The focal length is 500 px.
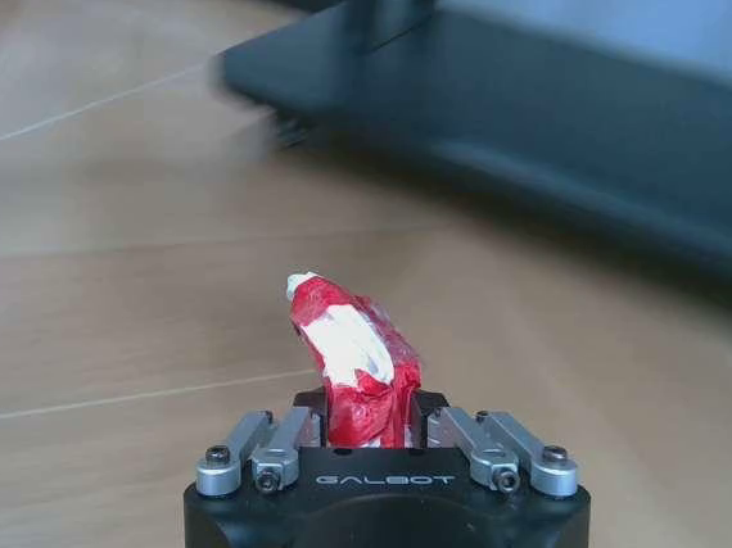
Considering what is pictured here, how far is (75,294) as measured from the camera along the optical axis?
0.300 meters

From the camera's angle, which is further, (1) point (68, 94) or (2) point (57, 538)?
(1) point (68, 94)

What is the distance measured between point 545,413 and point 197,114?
16.41 inches

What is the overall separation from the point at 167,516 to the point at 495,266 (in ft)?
0.921

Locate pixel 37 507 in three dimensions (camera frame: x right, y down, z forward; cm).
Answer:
(-14.1, 10.1, 20.6)

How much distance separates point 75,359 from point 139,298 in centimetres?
5.6

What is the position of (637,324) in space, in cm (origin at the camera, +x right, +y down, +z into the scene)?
(19.5, 3.6, 36.7)

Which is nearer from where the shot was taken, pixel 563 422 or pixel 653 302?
pixel 563 422

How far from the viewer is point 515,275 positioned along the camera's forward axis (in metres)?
0.386

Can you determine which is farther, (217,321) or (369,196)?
(369,196)

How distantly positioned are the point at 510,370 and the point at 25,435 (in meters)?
0.265

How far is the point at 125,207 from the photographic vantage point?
37.3 centimetres

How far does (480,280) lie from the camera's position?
375 millimetres

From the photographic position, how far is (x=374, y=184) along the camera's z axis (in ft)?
1.446

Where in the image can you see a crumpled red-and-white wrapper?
[352,361]

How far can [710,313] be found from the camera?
37.9 centimetres

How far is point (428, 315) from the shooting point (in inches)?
13.30

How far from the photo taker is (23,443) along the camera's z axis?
225 mm
